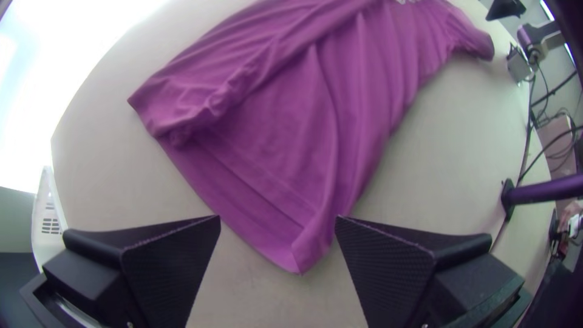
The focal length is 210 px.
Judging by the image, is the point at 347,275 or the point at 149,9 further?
the point at 149,9

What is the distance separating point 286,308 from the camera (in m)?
0.184

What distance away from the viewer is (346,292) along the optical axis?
18.1 cm

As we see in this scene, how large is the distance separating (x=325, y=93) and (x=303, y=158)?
0.078 metres

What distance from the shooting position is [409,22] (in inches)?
9.04

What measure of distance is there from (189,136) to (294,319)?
0.761 ft

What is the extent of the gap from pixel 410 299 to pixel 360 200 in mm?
155

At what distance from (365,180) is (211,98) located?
6.84 inches

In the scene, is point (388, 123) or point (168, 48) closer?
point (388, 123)

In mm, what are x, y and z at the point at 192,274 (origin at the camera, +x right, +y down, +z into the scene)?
(-38, 47, 79)

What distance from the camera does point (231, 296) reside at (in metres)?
0.192

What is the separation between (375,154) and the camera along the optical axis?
0.190 meters

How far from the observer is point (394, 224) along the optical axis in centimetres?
18.8

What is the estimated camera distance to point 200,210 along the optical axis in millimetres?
212

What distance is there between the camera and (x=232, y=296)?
7.54 inches

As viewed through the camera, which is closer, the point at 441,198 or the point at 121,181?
the point at 441,198

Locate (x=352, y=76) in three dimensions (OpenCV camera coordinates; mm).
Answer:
(90, -109, 220)

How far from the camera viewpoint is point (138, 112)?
0.242 meters

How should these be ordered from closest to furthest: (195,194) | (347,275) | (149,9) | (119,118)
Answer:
(347,275) → (195,194) → (119,118) → (149,9)

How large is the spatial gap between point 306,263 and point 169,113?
23.4 centimetres

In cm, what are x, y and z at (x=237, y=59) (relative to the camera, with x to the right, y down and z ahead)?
(-5.0, -13.9, 24.0)

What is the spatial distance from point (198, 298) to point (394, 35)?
0.434m

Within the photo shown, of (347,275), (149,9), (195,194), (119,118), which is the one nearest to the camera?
(347,275)
